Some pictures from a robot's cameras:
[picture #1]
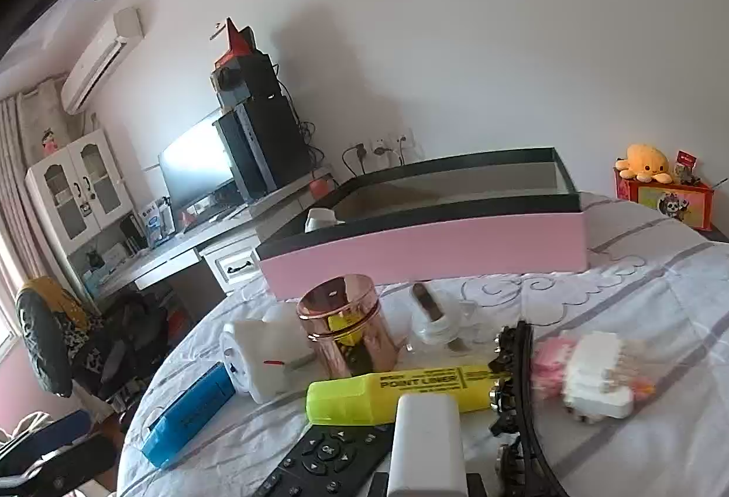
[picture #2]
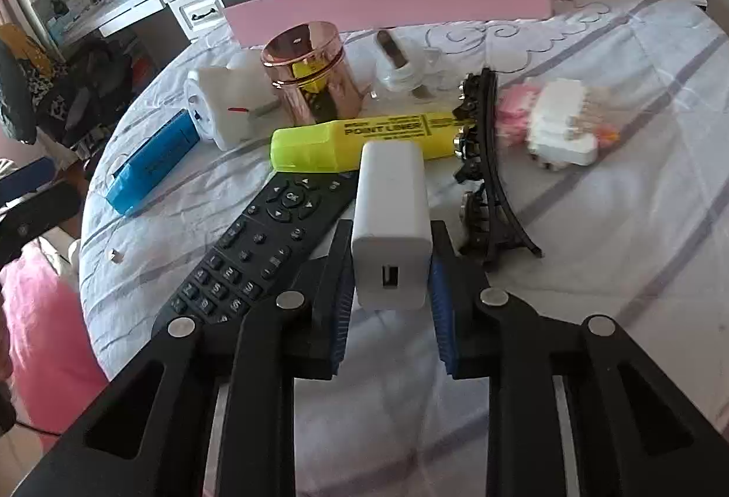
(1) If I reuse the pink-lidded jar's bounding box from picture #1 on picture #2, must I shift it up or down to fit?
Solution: up
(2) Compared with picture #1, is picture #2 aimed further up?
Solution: no
